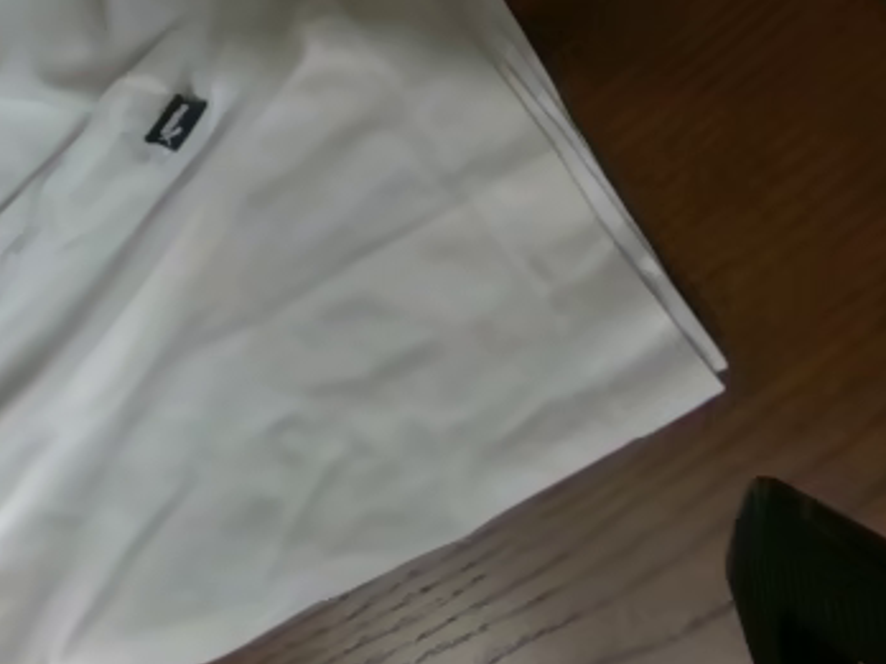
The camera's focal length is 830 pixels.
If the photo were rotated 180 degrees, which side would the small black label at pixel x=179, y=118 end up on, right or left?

right

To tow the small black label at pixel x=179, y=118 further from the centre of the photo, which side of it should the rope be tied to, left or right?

left

